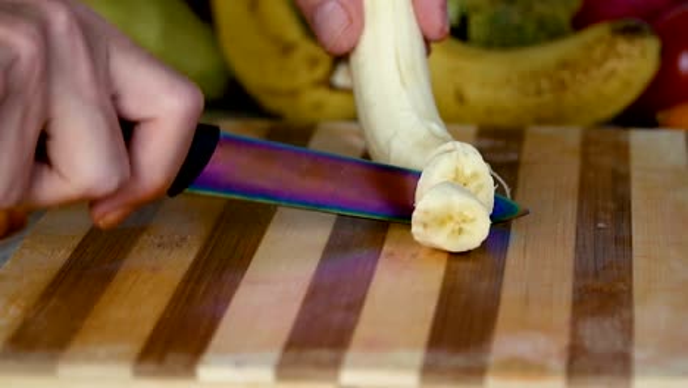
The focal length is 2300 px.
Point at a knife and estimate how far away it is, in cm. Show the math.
Pixel: (297, 180)
Edges: (41, 140), (527, 210)
Size in the image = √((527 - 41)² + (210 - 140)²) = 491 px
Real size ≈ 19.5 cm
Depth = focal length × real size / size in the image = 2300 × 19.5 / 491 = 91.3 cm
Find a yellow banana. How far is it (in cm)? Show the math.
Pixel: (547, 77)
Edges: (435, 91), (659, 59)
Size in the image = √((659 - 435)² + (91 - 59)²) = 226 px
Real size ≈ 10.6 cm
Depth = focal length × real size / size in the image = 2300 × 10.6 / 226 = 107.9 cm
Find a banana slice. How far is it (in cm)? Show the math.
Pixel: (450, 219)
Edges: (413, 212), (488, 227)
Size in the image = √((488 - 413)² + (227 - 212)²) = 76 px
Real size ≈ 3.0 cm
Depth = focal length × real size / size in the image = 2300 × 3.0 / 76 = 90.8 cm
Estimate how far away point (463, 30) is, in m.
1.152
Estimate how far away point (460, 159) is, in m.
0.906
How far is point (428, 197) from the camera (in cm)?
88.9
